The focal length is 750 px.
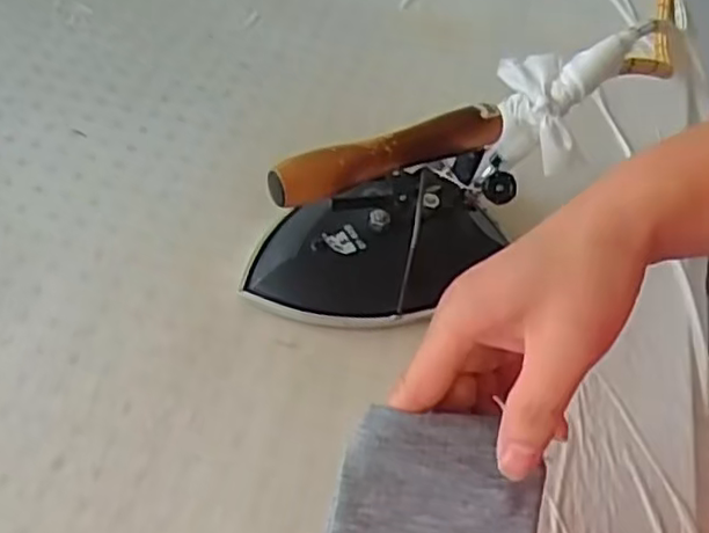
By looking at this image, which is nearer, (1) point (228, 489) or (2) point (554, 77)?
(1) point (228, 489)

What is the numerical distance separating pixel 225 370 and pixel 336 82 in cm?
31.8

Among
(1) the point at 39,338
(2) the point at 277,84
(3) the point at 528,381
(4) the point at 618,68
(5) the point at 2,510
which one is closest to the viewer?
(3) the point at 528,381

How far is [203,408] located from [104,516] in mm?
89

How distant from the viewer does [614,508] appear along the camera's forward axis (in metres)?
0.466

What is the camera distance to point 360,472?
350mm

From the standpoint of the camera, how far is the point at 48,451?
1.533 feet

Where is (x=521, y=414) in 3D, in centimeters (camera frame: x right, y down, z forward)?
(7.1, 6.3, 32.0)

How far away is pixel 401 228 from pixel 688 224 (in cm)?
24.4

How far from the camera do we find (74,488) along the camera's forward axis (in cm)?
45.6

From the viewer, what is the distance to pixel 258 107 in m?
0.692

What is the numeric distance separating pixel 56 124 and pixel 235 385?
311mm

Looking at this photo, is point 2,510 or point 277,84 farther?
point 277,84

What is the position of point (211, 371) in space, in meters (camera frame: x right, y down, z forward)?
(-0.099, 0.073, 0.523)

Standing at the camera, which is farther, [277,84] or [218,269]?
[277,84]

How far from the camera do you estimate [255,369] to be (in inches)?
20.64

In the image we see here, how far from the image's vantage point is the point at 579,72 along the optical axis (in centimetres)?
55.6

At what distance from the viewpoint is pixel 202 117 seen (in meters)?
0.678

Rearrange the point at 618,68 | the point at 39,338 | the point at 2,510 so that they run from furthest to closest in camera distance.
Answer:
the point at 618,68
the point at 39,338
the point at 2,510

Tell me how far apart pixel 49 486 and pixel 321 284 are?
0.719 feet

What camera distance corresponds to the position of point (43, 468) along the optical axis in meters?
0.461

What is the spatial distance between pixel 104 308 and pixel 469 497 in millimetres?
311

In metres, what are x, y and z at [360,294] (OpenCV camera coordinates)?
(0.005, 0.020, 0.544)
